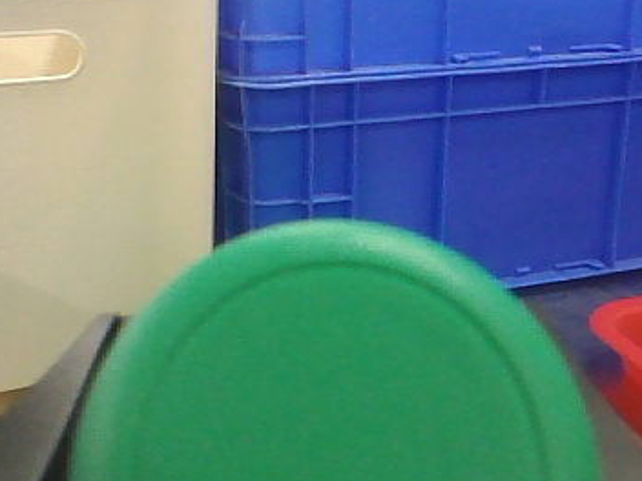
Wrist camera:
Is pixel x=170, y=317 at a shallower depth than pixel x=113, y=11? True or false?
True.
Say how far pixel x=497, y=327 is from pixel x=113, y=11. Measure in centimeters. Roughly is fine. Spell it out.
Forty centimetres.
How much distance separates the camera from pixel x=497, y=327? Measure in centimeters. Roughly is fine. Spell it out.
Eight centimetres.
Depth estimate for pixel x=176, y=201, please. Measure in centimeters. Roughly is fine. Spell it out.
Fifty-one centimetres.
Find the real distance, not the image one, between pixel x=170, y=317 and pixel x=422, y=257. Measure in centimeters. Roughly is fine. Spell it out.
Two centimetres.
